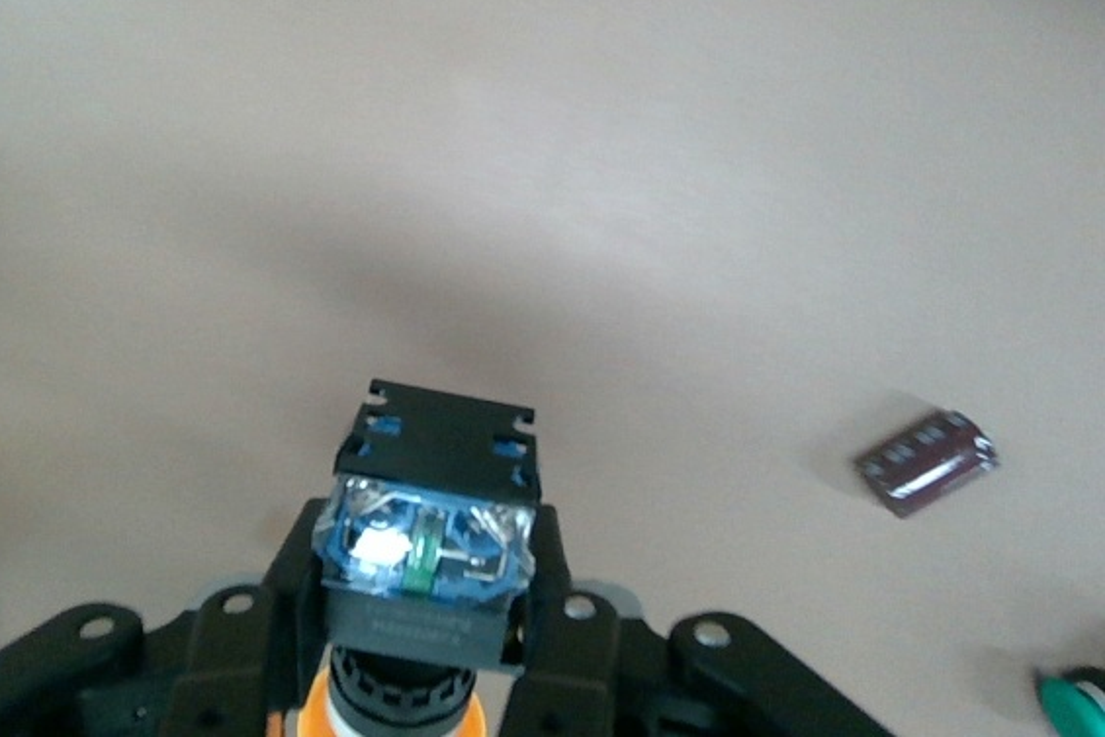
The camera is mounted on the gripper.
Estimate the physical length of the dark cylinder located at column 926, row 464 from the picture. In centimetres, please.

My estimate is 5.4 centimetres.

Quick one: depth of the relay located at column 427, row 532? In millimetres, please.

The relay located at column 427, row 532 sits about 135 millimetres away.

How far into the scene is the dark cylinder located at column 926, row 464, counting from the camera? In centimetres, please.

34.3 centimetres.

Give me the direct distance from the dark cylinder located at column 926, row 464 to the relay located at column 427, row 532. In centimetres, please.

It comes to 30.1 centimetres.

